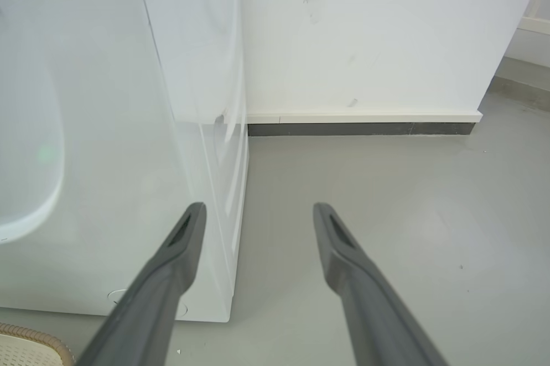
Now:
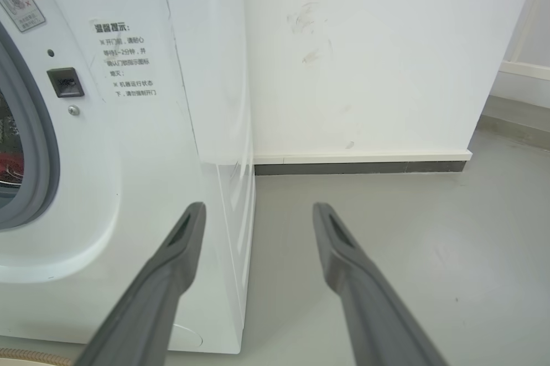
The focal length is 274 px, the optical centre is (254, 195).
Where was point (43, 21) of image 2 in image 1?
out of view
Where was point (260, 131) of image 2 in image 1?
[254, 85]
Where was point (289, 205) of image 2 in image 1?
[284, 168]
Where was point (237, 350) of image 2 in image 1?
[225, 319]
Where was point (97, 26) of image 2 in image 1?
out of view
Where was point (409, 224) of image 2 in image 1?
[412, 189]
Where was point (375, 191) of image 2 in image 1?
[377, 154]
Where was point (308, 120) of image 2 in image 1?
[308, 72]
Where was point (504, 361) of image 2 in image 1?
[507, 333]
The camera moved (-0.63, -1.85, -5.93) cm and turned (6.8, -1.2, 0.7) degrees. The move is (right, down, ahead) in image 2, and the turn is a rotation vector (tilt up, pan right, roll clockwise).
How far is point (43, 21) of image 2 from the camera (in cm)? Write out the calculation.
In image 1: out of view, so can't triangulate
Estimated depth ≈ 18.6 cm
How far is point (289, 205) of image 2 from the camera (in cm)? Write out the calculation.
In image 1: (284, 168)
Lens distortion: small
With the camera's turn undone = (284, 168) rotated by (-6.8, 1.2, -0.7) degrees = (290, 200)
Parallax in y = 200 - 205 = -5 px, too small to triangulate
Estimated depth ≈ 81.6 cm
